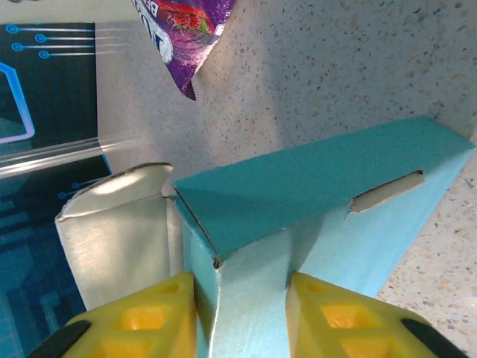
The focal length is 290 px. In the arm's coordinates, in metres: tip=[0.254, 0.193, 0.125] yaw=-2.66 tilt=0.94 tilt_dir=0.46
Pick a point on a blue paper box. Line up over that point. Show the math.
Blue paper box: at (333, 209)
Spot straight below the gripper: (243, 290)
Gap right in the image ≈ 0.013 m
Gap up in the image ≈ 0.027 m
Image right, in the arm's axes = (cos(yaw), sin(yaw)) = (cos(-2.66), sin(-2.66)) = (-0.886, -0.463)
Image up, in the arm's axes = (-sin(yaw), cos(yaw)) = (0.463, -0.886)
Move = gap right × image right + gap up × image up = 0.013 × (-0.886, -0.463) + 0.027 × (0.463, -0.886) = (0.001, -0.030) m
New position = tip + move = (0.254, 0.193) + (0.001, -0.030) = (0.255, 0.163) m
Length of the move = √(0.001² + (-0.030)²) = 0.030 m
Lined up before moving (within 0.02 m)? 0.030 ≥ 0.02, so no
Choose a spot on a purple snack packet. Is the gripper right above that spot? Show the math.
Purple snack packet: at (184, 29)
Spot straight below the gripper: (243, 290)
Gap right in the image ≈ -0.188 m
Gap up in the image ≈ 0.083 m
Image right, in the arm's axes = (cos(yaw), sin(yaw)) = (cos(-2.66), sin(-2.66)) = (-0.886, -0.463)
Image up, in the arm's axes = (-sin(yaw), cos(yaw)) = (0.463, -0.886)
Move = gap right × image right + gap up × image up = -0.188 × (-0.886, -0.463) + 0.083 × (0.463, -0.886) = (0.205, 0.014) m
New position = tip + move = (0.254, 0.193) + (0.205, 0.014) = (0.459, 0.207) m
Length of the move = √(0.205² + 0.014²) = 0.205 m
Lined up (within 0.02 m)? 0.205 ≥ 0.02, so no
